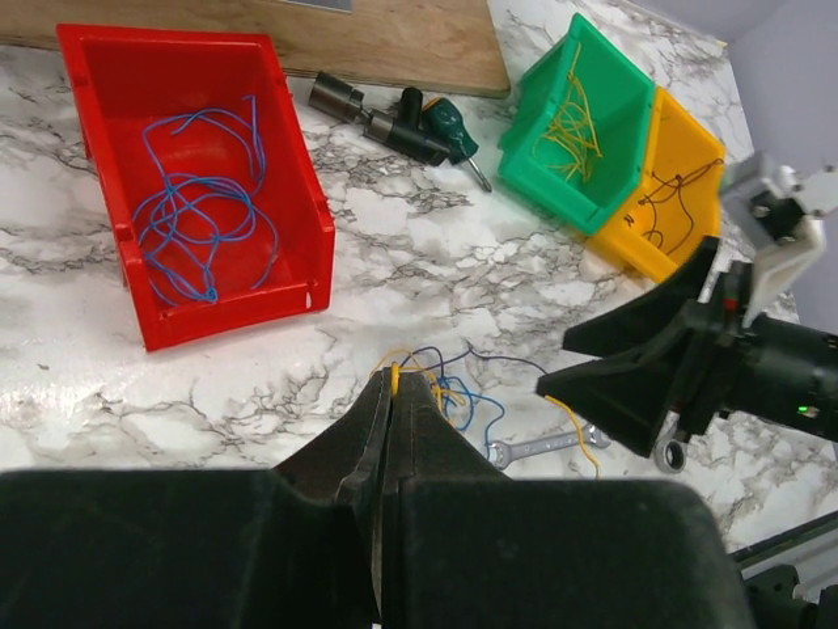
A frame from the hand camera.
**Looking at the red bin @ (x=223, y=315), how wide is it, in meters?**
0.122 m

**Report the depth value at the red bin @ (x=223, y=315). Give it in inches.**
12.5 in

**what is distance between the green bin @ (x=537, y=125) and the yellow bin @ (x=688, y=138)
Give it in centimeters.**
23.0 cm

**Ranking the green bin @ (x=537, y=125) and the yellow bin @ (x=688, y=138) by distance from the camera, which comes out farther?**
the yellow bin

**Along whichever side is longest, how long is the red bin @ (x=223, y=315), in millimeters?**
181 mm

